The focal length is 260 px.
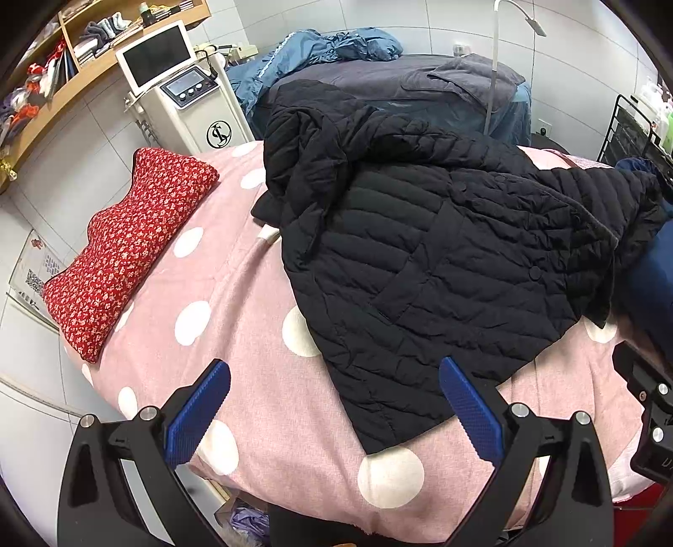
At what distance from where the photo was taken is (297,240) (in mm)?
227

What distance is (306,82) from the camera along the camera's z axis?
0.834 ft

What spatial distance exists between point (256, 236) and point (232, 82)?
4.773 ft

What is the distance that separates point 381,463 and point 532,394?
0.177 m

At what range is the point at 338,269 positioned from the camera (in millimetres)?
235

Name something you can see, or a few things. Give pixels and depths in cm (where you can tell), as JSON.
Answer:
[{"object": "screen", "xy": [181, 82]}, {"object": "black quilted puffer jacket", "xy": [429, 252], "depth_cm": 23.0}, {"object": "red floral pillow", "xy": [122, 248], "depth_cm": 35.4}]

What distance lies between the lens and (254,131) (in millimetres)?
1294

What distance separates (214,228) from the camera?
43.0 centimetres

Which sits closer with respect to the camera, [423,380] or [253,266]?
[423,380]

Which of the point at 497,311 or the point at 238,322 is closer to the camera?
the point at 497,311

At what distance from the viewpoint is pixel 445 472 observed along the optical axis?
0.179 meters

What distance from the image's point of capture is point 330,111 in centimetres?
21.1

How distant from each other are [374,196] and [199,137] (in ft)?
3.526

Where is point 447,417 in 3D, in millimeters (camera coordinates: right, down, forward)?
(101, 120, 193)

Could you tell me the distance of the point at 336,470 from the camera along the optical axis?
203mm

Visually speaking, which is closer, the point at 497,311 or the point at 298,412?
the point at 497,311

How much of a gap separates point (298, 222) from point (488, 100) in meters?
0.813

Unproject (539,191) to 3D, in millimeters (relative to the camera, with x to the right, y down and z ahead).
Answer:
(238, -107, 216)
